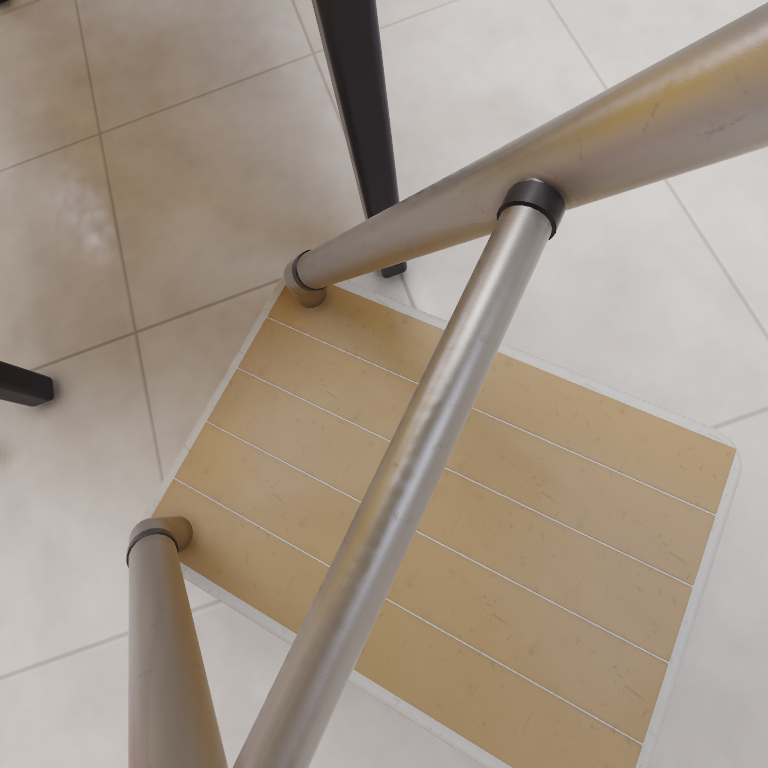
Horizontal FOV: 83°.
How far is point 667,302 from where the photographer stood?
78.7 cm

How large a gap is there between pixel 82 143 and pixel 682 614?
58.64 inches

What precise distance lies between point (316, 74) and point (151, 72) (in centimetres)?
43.0

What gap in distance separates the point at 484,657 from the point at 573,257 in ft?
2.271

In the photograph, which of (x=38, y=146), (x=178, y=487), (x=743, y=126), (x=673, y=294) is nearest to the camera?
(x=743, y=126)

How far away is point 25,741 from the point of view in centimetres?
71.7

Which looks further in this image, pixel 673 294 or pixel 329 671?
pixel 673 294

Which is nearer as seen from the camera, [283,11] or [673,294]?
[673,294]

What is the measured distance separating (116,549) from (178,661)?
1.909ft

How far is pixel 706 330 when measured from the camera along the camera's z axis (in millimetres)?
766

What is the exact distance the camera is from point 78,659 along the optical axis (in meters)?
0.741

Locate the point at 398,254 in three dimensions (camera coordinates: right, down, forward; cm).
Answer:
(1.3, -12.0, 40.1)

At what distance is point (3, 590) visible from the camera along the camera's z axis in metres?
0.787

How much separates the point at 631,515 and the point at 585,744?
275 mm

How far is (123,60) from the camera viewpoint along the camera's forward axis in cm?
110.8

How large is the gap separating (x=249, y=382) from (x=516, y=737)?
1.938ft

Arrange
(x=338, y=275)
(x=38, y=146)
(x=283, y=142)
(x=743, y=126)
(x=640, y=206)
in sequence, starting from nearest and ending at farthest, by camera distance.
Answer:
1. (x=743, y=126)
2. (x=338, y=275)
3. (x=640, y=206)
4. (x=283, y=142)
5. (x=38, y=146)

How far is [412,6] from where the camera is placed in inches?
41.12

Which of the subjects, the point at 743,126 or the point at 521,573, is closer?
the point at 743,126

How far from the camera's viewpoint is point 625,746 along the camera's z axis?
1.676 ft

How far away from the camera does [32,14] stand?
1195 millimetres

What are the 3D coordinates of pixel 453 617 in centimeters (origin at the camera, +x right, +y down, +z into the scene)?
(9.1, 30.4, 56.7)

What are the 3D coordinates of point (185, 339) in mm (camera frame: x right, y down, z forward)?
(-401, -90, 879)
